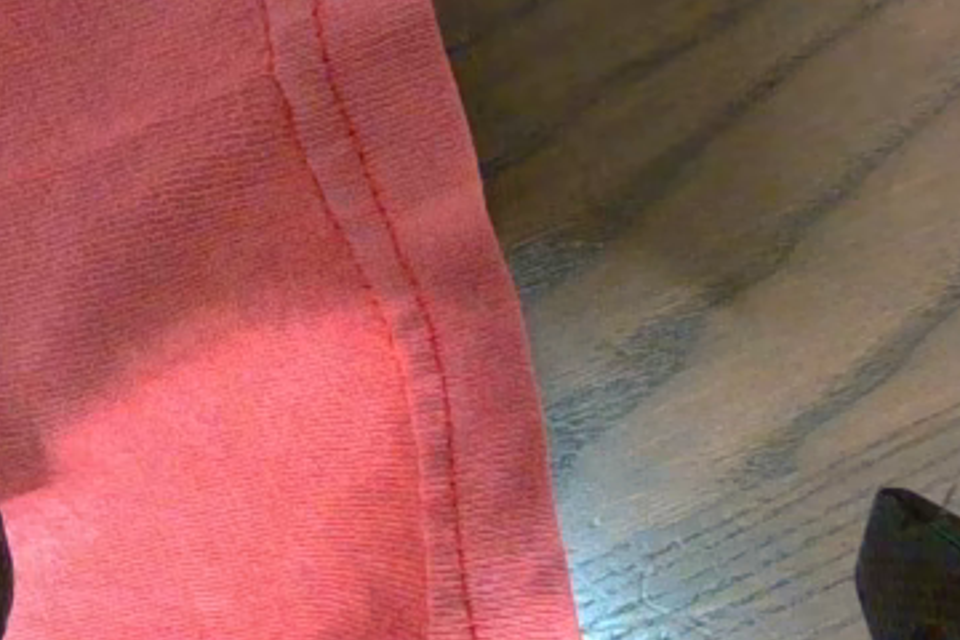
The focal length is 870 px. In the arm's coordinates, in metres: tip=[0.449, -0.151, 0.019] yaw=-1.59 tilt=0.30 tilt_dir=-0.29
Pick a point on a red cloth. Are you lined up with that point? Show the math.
Red cloth: at (41, 252)
Going straight down, the gripper lands at: (411, 477)
Offset right in the image ≈ -0.049 m
Offset up in the image ≈ 0.032 m
Image right, in the arm's axes = (cos(yaw), sin(yaw)) = (cos(-1.59), sin(-1.59)) = (-0.019, -1.000)
Image up, in the arm's axes = (-sin(yaw), cos(yaw)) = (1.000, -0.019)
Move = offset right × image right + offset up × image up = -0.049 × (-0.019, -1.000) + 0.032 × (1.000, -0.019) = (0.033, 0.048) m
Target = tip + move = (0.449, -0.151) + (0.033, 0.048) = (0.482, -0.103) m
Distance to move = √(0.033² + 0.048²) = 0.058 m
Lined up (within 0.02 m)? 0.058 ≥ 0.02, so no
